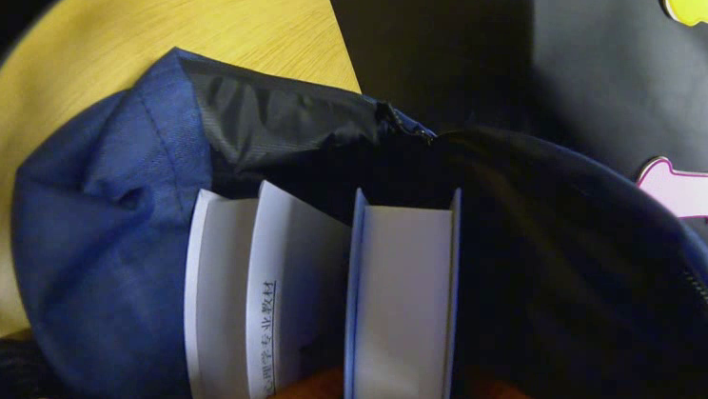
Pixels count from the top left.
Relative to the camera, the point at column 365, row 268 sits at a depth of 4 in.
Relative to the camera, the point at column 481, row 392 sits at a depth of 4 in.
Relative to the camera, the point at column 377, row 221 sits at a depth of 4 in.
Relative to the camera, the point at column 265, row 377 sits at a depth of 4 in.
Relative to the camera, the point at column 603, row 82 sits at a depth of 8 in.
Relative to the camera, the point at column 225, row 383 sits at a depth of 4 in.
The point at column 383, row 311 has a depth from the camera of 4 in.
